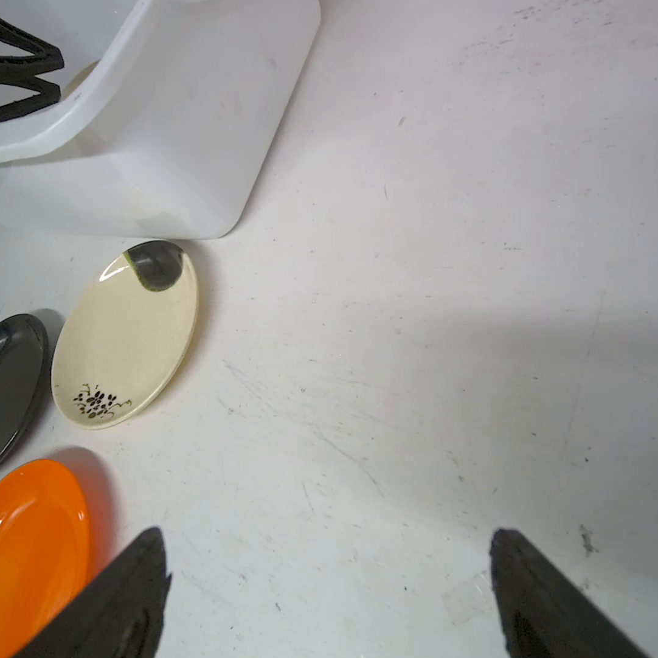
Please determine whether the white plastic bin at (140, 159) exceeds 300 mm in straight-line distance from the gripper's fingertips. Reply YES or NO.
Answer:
NO
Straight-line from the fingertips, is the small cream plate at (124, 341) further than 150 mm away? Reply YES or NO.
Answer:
YES
